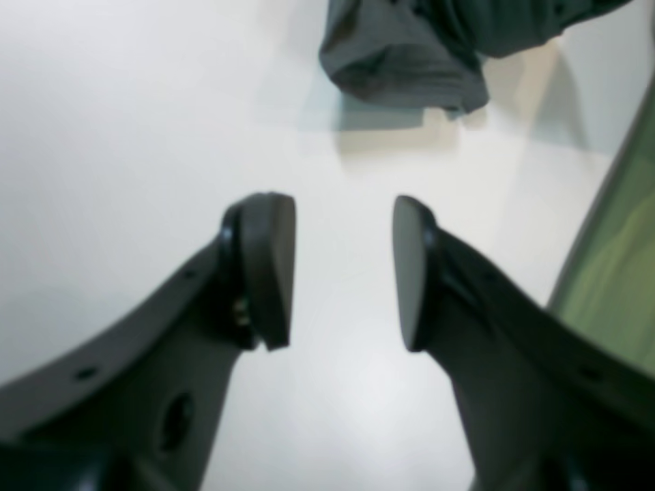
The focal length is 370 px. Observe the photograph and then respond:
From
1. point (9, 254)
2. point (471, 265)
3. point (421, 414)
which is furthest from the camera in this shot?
point (421, 414)

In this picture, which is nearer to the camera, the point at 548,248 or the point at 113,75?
the point at 113,75

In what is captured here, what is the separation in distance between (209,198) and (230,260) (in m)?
0.165

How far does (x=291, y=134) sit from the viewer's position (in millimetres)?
257

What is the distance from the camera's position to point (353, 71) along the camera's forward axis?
0.220 meters

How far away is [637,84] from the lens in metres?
0.375

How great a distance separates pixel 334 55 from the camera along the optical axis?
0.214 m

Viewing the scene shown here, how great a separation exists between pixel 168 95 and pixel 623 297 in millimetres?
449

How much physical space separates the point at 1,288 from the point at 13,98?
102 millimetres

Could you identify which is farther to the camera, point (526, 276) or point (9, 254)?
point (526, 276)

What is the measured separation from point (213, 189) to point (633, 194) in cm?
40.6

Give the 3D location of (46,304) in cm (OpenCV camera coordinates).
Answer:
(-15.7, 3.3, 21.4)

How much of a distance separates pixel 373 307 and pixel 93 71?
23.3 cm

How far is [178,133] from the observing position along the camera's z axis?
232 millimetres

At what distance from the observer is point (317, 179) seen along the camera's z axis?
265 mm

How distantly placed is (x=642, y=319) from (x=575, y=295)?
4.53 inches

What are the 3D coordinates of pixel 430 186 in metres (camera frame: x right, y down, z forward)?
(0.083, -0.047, 0.297)

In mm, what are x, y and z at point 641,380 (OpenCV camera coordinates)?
(46, 20, 52)

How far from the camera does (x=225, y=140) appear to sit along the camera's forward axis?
0.242 meters

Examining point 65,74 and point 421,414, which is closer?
point 65,74

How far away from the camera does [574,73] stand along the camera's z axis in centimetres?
34.5

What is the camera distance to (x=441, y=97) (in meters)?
0.261

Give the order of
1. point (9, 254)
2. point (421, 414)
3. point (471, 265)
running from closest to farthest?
point (471, 265) → point (9, 254) → point (421, 414)
